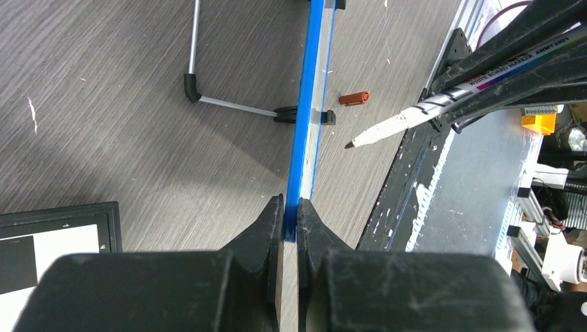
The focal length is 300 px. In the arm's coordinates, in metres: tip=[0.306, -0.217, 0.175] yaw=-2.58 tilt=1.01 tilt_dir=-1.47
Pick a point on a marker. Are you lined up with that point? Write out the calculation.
Marker: pixel (435, 105)
Where the gripper would land, going straight down: (190, 185)
Error right in the picture ≈ 0.058 m
Error up in the picture ≈ 0.050 m
Picture right, in the arm's axes = (cos(yaw), sin(yaw)) = (cos(-2.58), sin(-2.58)) = (-0.846, -0.533)
Picture up, in the arm's axes = (-sin(yaw), cos(yaw)) = (0.533, -0.846)
Move = error right × picture right + error up × picture up = 0.058 × (-0.846, -0.533) + 0.050 × (0.533, -0.846) = (-0.022, -0.073) m
Goal = tip + move = (0.306, -0.217) + (-0.022, -0.073) = (0.284, -0.290) m
Distance to move = √((-0.022)² + (-0.073)²) = 0.076 m
Lined up (within 0.02 m)? 0.076 ≥ 0.02, so no
